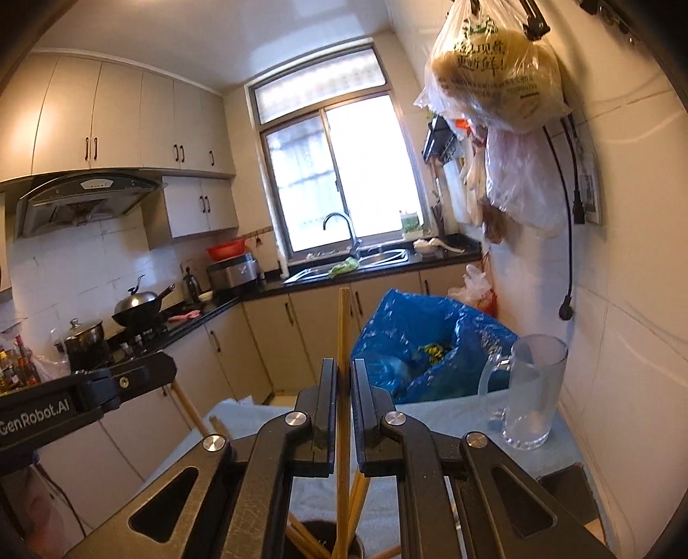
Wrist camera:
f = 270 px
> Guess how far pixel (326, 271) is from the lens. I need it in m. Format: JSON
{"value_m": 1.57}
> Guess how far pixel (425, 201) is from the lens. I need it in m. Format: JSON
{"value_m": 1.70}
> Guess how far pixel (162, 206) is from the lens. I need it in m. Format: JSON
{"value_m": 1.31}
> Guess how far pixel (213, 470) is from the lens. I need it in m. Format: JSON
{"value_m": 0.05}
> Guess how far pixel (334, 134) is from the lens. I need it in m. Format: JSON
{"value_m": 1.76}
